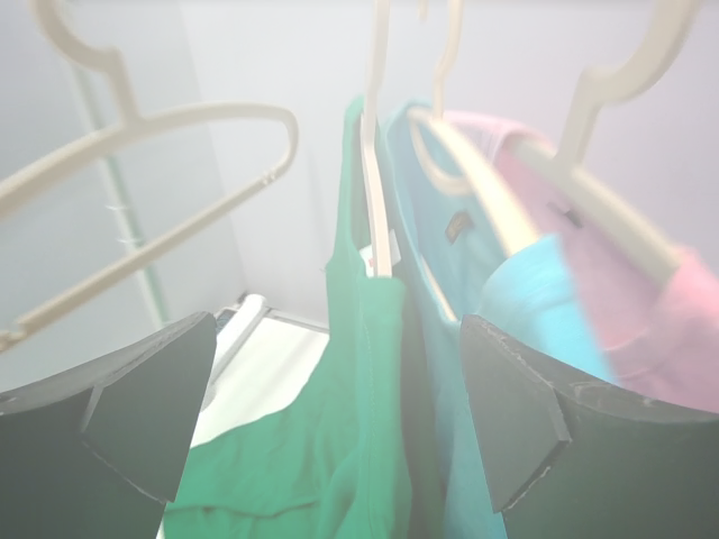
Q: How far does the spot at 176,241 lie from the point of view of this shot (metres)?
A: 0.395 m
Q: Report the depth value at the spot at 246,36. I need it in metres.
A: 0.499 m
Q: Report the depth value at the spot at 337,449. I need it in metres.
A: 0.497 m
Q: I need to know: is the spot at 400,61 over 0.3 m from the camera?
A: yes
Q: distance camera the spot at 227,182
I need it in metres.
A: 0.642 m
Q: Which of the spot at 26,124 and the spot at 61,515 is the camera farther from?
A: the spot at 26,124
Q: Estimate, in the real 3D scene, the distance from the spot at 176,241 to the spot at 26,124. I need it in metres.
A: 0.172 m
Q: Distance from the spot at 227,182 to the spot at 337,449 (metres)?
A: 0.398 m
